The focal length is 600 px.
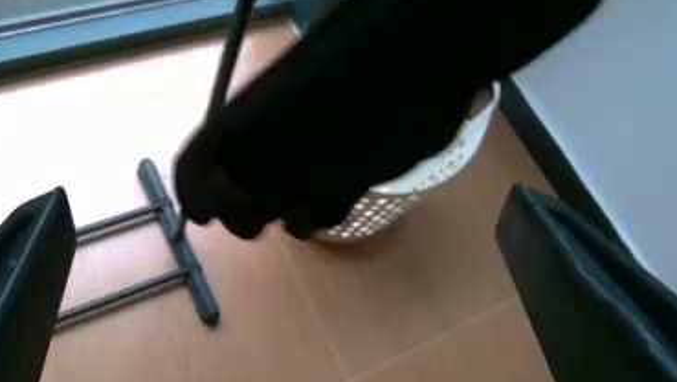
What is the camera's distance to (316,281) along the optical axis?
1.350 meters

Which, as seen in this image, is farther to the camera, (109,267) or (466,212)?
(466,212)

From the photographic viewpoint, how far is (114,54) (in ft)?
4.491

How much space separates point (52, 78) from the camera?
1.278 metres

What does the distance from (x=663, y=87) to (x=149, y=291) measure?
1.198 meters

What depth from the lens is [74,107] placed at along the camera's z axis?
127.0 cm

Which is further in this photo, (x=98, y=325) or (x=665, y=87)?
(x=665, y=87)

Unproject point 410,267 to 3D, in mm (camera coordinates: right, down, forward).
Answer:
(164, 182, 1470)

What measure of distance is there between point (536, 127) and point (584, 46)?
0.785 feet

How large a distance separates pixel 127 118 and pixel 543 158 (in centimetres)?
109.9

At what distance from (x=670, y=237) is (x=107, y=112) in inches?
52.62

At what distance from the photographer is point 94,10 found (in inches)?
51.96

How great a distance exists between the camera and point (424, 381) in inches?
53.14

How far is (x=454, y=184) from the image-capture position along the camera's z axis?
1638 millimetres

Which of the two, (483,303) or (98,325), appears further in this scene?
(483,303)

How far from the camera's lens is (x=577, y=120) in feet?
5.315

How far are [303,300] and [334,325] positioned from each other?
8.9 centimetres

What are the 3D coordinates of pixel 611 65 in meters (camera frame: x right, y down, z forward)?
(0.622, -0.288, 1.519)

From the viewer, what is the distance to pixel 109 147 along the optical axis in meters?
1.267

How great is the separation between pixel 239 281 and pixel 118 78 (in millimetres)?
551

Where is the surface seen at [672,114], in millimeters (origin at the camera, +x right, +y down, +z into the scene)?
(720, -163, 1449)
